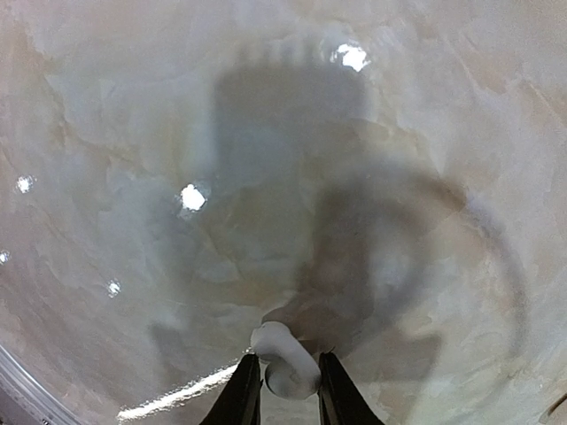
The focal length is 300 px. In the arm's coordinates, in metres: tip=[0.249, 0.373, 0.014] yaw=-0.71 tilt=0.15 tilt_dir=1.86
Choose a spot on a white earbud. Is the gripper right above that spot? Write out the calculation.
White earbud: at (284, 362)
Where the gripper would land: (288, 367)
Offset right in the image ≈ -0.001 m
Offset up in the image ≈ 0.010 m
Image right, in the arm's axes = (cos(yaw), sin(yaw)) = (cos(-0.71), sin(-0.71)) = (0.758, -0.652)
Image up, in the arm's axes = (-sin(yaw), cos(yaw)) = (0.652, 0.758)
Move = offset right × image right + offset up × image up = -0.001 × (0.758, -0.652) + 0.010 × (0.652, 0.758) = (0.006, 0.008) m
Goal = tip + move = (0.249, 0.373) + (0.006, 0.008) = (0.255, 0.381) m
Distance to move = √(0.006² + 0.008²) = 0.010 m
Lined up (within 0.02 m)? 0.010 < 0.02, so yes
